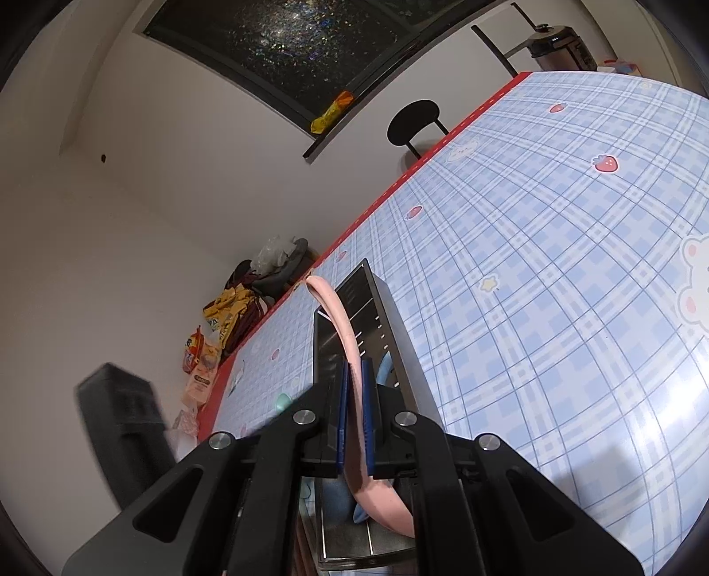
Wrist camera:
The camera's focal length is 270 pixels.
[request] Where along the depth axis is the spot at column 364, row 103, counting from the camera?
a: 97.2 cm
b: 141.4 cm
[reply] a
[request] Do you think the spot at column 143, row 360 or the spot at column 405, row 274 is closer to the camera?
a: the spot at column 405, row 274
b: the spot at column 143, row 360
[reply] a
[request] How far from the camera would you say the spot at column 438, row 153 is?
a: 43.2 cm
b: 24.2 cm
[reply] a
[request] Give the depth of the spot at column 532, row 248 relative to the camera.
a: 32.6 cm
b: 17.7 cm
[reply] b
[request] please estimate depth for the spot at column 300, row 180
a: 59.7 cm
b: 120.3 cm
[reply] b
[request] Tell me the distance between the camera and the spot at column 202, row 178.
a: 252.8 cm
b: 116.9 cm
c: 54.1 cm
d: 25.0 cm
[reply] b
